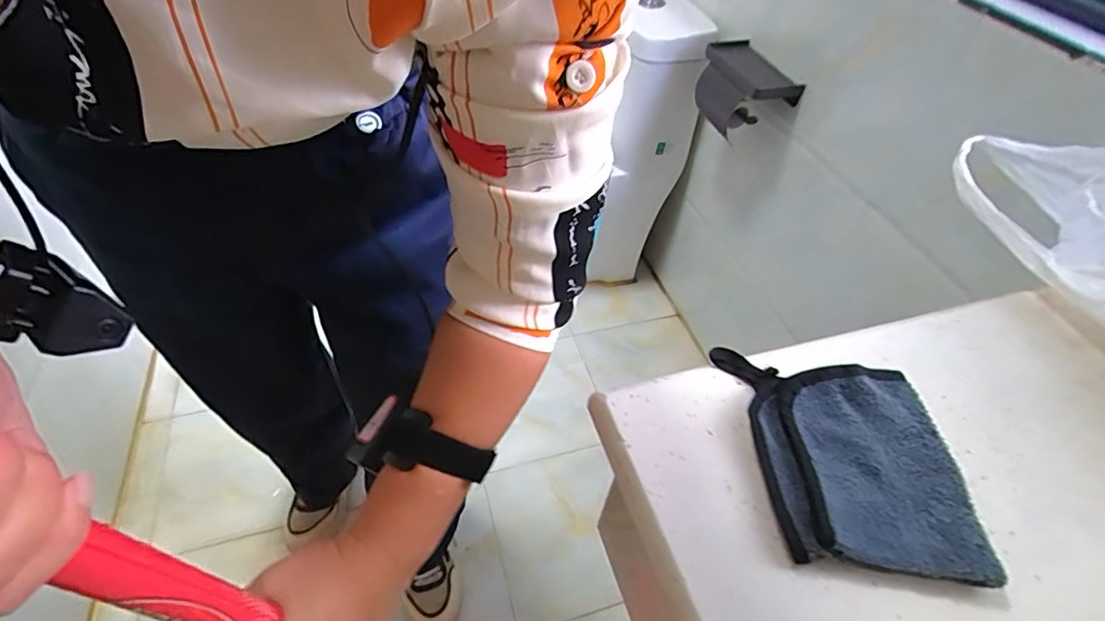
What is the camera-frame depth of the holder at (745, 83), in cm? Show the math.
Edge pixels: (712, 42), (792, 107)
Actual size across the view ≈ 18.1 cm
Size in the image = sqrt((792 - 712)^2 + (107 - 42)^2) = 103 px
Focal length ≈ 530 px
Distance from the camera = focal length * actual size / size in the image = 530 * 18.1 / 103 = 93.1 cm
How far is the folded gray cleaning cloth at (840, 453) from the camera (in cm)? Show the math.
Edge pixels: (710, 351), (1005, 581)
Actual size across the view ≈ 21.4 cm
Size in the image = sqrt((1005 - 710)^2 + (581 - 351)^2) = 374 px
Distance from the camera = focal length * actual size / size in the image = 530 * 21.4 / 374 = 30.3 cm
